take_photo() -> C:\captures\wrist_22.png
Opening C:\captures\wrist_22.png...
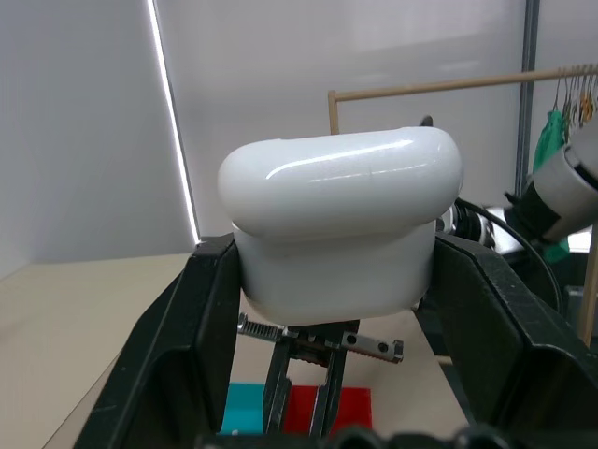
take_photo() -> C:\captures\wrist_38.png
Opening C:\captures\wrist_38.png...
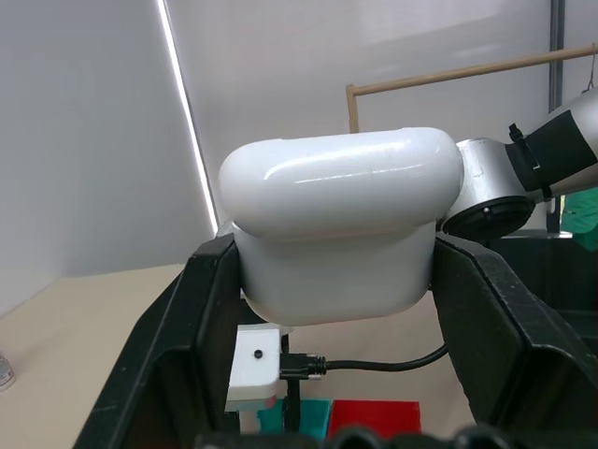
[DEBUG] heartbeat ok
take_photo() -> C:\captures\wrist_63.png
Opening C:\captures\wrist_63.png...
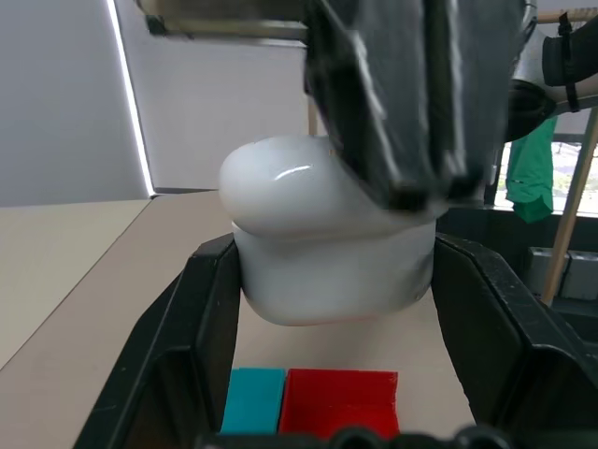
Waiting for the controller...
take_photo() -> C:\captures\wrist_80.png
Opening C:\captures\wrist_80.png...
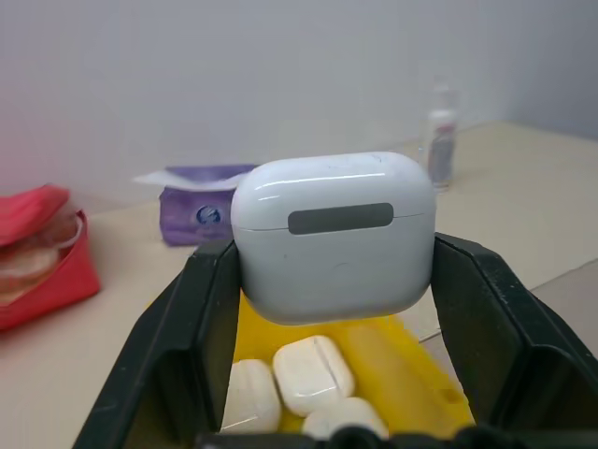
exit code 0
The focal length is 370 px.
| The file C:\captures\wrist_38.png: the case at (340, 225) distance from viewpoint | 78 millimetres. |
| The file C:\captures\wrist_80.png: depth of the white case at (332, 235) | 84 millimetres. |
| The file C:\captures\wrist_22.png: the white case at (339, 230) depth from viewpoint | 81 millimetres. |
